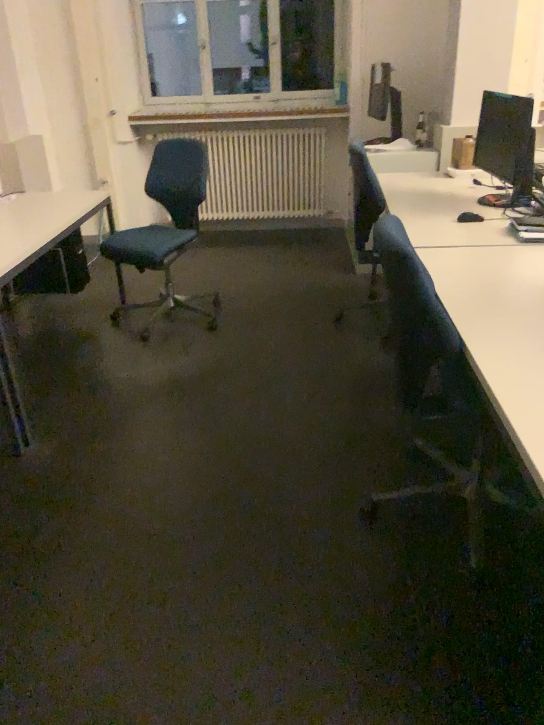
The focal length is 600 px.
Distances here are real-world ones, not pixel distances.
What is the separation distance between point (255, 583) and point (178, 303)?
2282mm

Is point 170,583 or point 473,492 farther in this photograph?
point 473,492

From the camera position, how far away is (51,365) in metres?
3.13

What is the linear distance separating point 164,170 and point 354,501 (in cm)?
227

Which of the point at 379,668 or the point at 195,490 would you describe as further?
the point at 195,490

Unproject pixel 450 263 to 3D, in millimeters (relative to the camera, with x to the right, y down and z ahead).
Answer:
(635, -322, 2129)

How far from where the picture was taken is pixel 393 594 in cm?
174

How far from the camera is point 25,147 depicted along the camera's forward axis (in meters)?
4.21

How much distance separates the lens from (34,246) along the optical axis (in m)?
2.61

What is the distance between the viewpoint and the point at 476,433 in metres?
2.02

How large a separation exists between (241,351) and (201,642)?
1.77 meters

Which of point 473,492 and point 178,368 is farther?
point 178,368

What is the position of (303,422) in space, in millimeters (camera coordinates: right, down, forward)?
(139, 289, 2588)

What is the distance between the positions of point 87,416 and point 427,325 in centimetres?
166

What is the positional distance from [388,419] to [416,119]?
3122 mm

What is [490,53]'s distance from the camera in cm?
362

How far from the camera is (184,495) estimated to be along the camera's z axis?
2.18 meters

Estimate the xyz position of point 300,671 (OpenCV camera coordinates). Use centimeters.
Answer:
(8, 81, 154)

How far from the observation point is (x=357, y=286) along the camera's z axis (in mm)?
4043

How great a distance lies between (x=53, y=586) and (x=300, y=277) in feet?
9.32

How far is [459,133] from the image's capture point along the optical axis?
12.0 ft

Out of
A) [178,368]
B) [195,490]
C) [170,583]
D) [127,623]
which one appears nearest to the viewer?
[127,623]

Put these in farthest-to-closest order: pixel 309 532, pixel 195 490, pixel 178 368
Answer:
pixel 178 368
pixel 195 490
pixel 309 532
